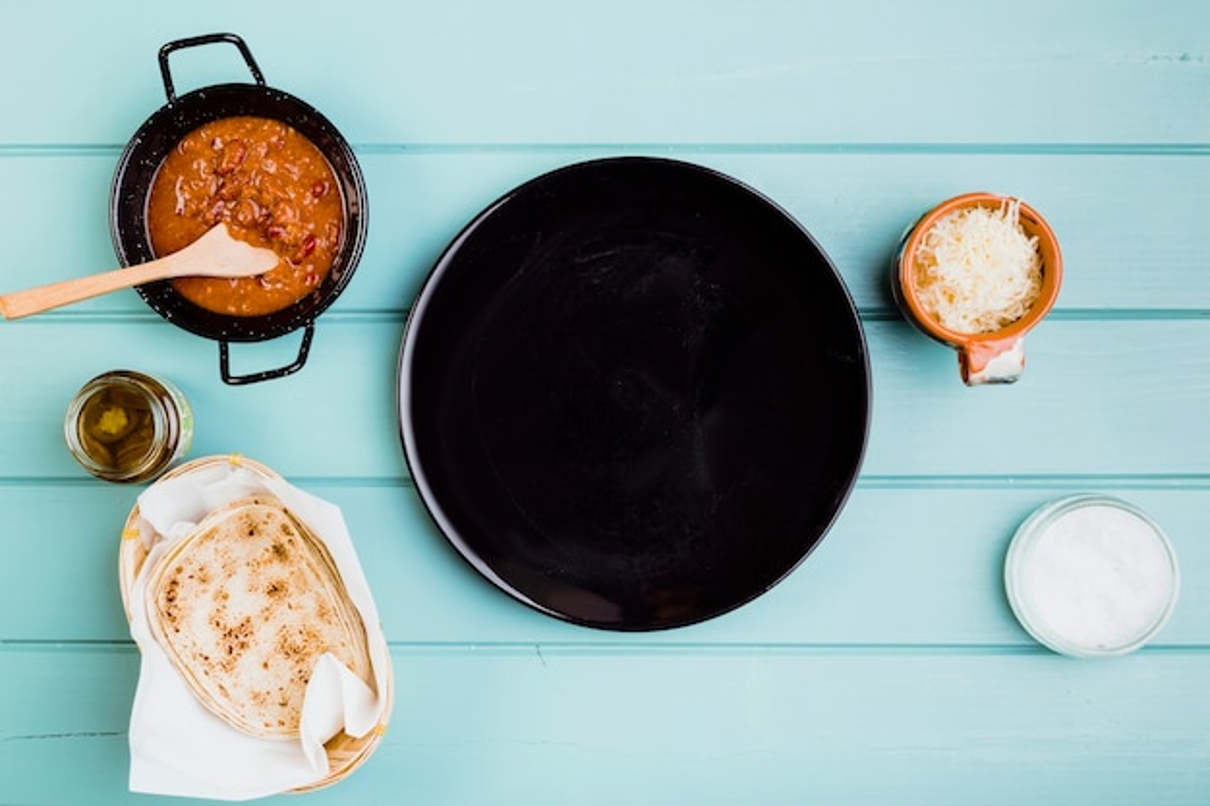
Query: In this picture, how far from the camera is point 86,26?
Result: 0.957 meters
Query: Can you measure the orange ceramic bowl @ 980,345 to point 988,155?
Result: 0.134 meters
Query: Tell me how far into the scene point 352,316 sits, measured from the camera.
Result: 0.953 meters
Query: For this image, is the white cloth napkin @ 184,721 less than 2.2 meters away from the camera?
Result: yes
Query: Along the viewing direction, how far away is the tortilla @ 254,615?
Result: 0.935 meters
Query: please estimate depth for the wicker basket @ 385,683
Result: 0.914 meters
